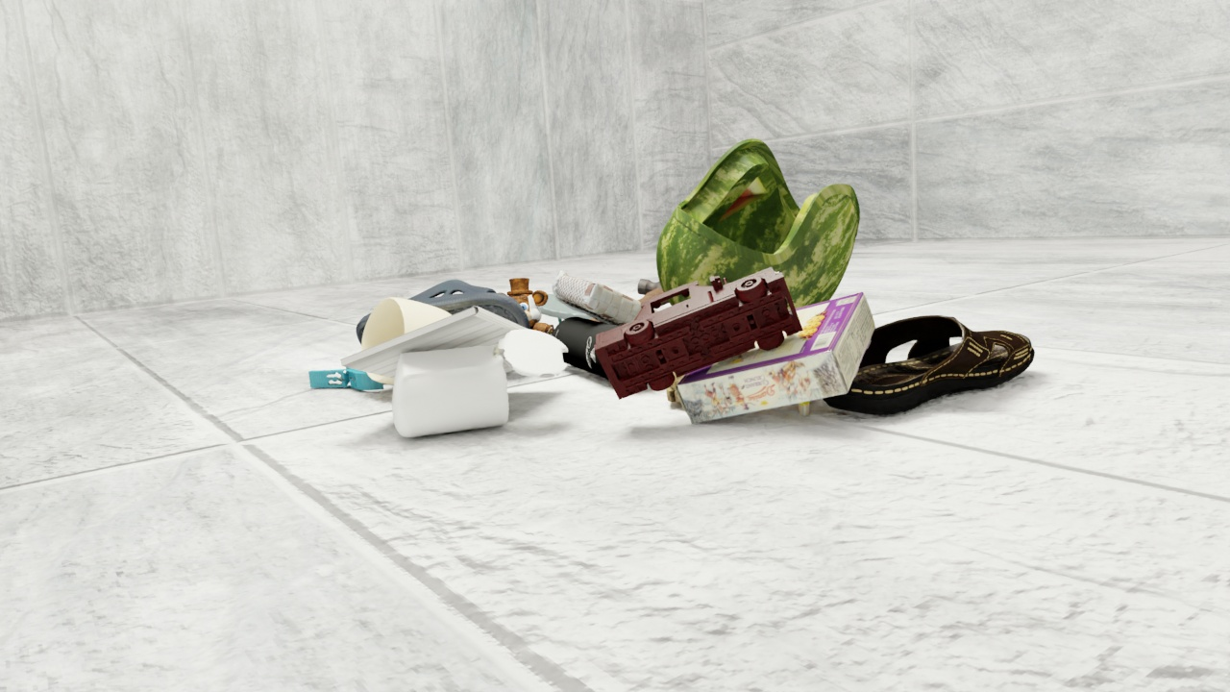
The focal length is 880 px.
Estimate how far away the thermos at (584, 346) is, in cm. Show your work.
Edge pixels: (562, 320), (605, 377)
Real span across the view ≈ 8.1 cm
Apparent span = sqrt((605 - 562)^2 + (377 - 320)^2) = 71 px
Distance from the camera = focal length * real span / apparent span = 880 * 8.1 / 71 = 100.4 cm
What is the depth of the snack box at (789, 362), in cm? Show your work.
Edge pixels: (675, 390), (872, 336)
Real span across the view ≈ 18.5 cm
Apparent span = sqrt((872 - 675)^2 + (390 - 336)^2) = 204 px
Distance from the camera = focal length * real span / apparent span = 880 * 18.5 / 204 = 79.8 cm
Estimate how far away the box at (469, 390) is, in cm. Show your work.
Edge pixels: (392, 402), (566, 365)
Real span across the view ≈ 16.4 cm
Apparent span = sqrt((566 - 392)^2 + (402 - 365)^2) = 178 px
Distance from the camera = focal length * real span / apparent span = 880 * 16.4 / 178 = 81.1 cm
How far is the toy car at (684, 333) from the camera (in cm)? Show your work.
Edge pixels: (600, 365), (790, 293)
Real span across the view ≈ 17.8 cm
Apparent span = sqrt((790 - 600)^2 + (365 - 293)^2) = 203 px
Distance from the camera = focal length * real span / apparent span = 880 * 17.8 / 203 = 77.2 cm
